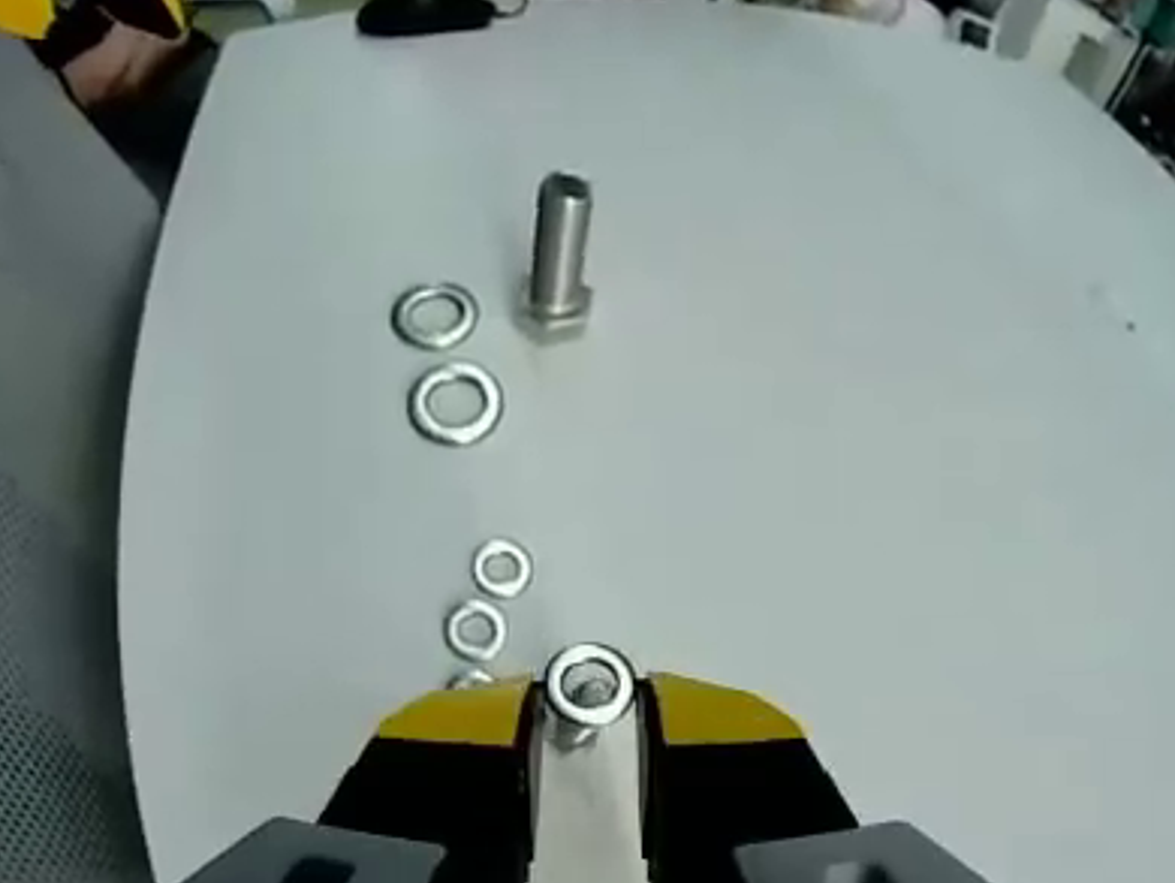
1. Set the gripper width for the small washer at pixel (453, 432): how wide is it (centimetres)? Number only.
3.4
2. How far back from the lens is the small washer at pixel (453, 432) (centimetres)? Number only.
22.8
